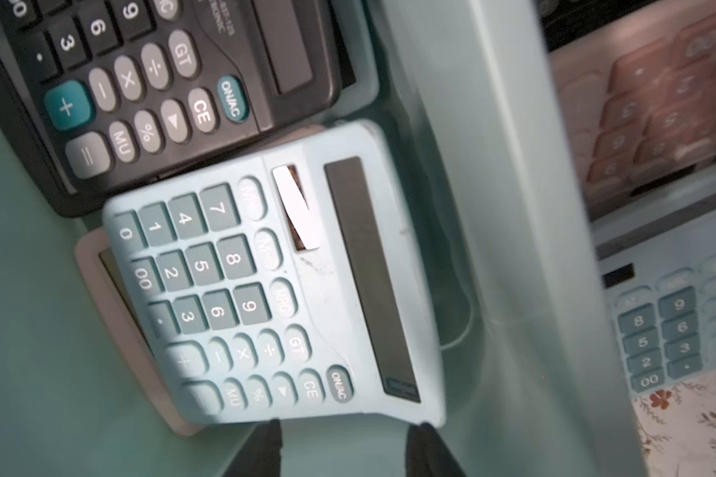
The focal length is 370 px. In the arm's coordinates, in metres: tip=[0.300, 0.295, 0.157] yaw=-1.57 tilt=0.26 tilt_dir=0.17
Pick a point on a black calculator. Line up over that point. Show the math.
Black calculator: at (130, 38)
Going straight down, the gripper lands at: (357, 323)
Offset right in the image ≈ -0.095 m
Offset up in the image ≈ 0.110 m
Image right, in the arm's axes = (cos(yaw), sin(yaw)) = (cos(-1.57), sin(-1.57)) = (0.001, -1.000)
Image up, in the arm's axes = (-sin(yaw), cos(yaw)) = (1.000, 0.001)
Move = offset right × image right + offset up × image up = -0.095 × (0.001, -1.000) + 0.110 × (1.000, 0.001) = (0.110, 0.095) m
New position = tip + move = (0.300, 0.295) + (0.110, 0.095) = (0.410, 0.390) m
Distance to move = √(0.110² + 0.095²) = 0.145 m
Lined up before moving (within 0.02 m)? 0.145 ≥ 0.02, so no
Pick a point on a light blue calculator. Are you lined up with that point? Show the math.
Light blue calculator: at (281, 277)
Going straight down, the gripper lands at: (357, 323)
Offset right in the image ≈ -0.033 m
Offset up in the image ≈ 0.017 m
Image right, in the arm's axes = (cos(yaw), sin(yaw)) = (cos(-1.57), sin(-1.57)) = (0.001, -1.000)
Image up, in the arm's axes = (-sin(yaw), cos(yaw)) = (1.000, 0.001)
Move = offset right × image right + offset up × image up = -0.033 × (0.001, -1.000) + 0.017 × (1.000, 0.001) = (0.017, 0.033) m
New position = tip + move = (0.300, 0.295) + (0.017, 0.033) = (0.317, 0.328) m
Distance to move = √(0.017² + 0.033²) = 0.037 m
Lined up (within 0.02 m)? 0.037 ≥ 0.02, so no
